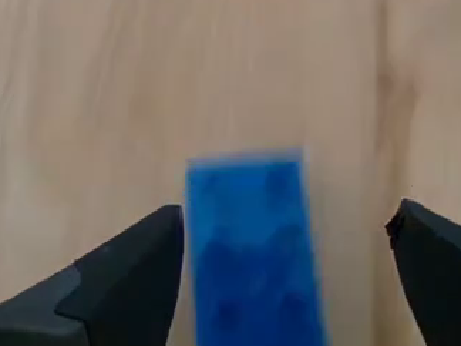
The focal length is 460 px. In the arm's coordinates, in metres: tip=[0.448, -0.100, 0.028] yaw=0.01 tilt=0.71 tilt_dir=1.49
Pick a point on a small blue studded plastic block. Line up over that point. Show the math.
Small blue studded plastic block: at (256, 281)
Spot straight below the gripper: (281, 238)
Gap right in the image ≈ -0.007 m
Gap up in the image ≈ -0.010 m
Image right, in the arm's axes = (cos(yaw), sin(yaw)) = (cos(0.01), sin(0.01)) = (1.000, 0.010)
Image up, in the arm's axes = (-sin(yaw), cos(yaw)) = (-0.010, 1.000)
Move = gap right × image right + gap up × image up = -0.007 × (1.000, 0.010) + (-0.010) × (-0.010, 1.000) = (-0.007, -0.010) m
Target = tip + move = (0.448, -0.100) + (-0.007, -0.010) = (0.441, -0.110) m
Distance to move = √((-0.007)² + (-0.010)²) = 0.012 m
Lined up already (within 0.02 m)? 0.012 < 0.02, so yes
